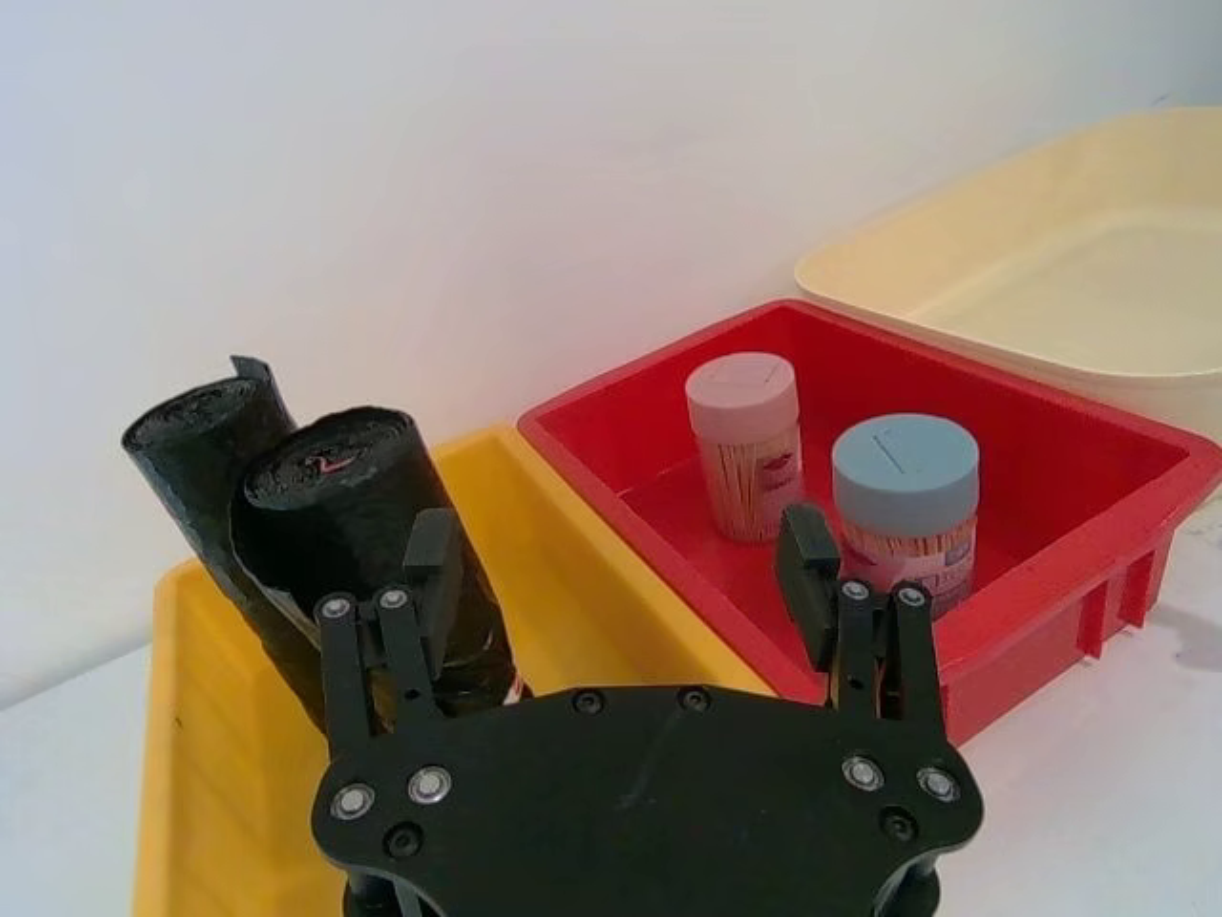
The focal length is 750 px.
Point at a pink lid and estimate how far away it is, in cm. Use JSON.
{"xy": [741, 390], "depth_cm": 36.1}
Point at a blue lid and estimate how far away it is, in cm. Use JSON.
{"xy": [904, 501], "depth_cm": 27.1}
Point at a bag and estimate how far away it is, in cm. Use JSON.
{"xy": [354, 509], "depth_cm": 18.6}
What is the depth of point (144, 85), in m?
0.312
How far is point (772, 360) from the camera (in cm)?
38.0
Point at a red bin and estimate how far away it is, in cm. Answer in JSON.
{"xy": [1070, 411], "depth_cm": 31.7}
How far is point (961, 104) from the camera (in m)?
0.573
